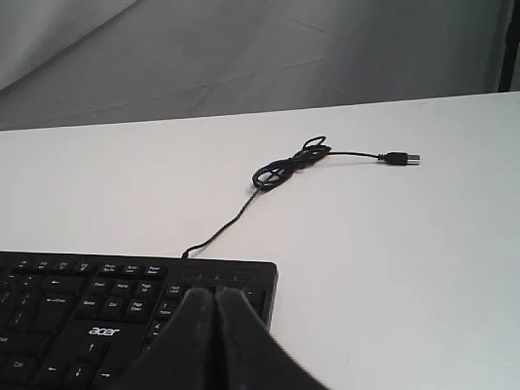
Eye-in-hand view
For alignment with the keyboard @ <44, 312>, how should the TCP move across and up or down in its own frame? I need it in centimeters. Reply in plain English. The alignment correction needed for the keyboard @ <44, 312> in the tool frame is 12.4 cm to the left and 12.6 cm down.
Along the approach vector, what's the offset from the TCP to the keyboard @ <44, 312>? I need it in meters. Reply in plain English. The keyboard @ <44, 312> lies ahead of the gripper tips, along the gripper axis, by 0.220 m.
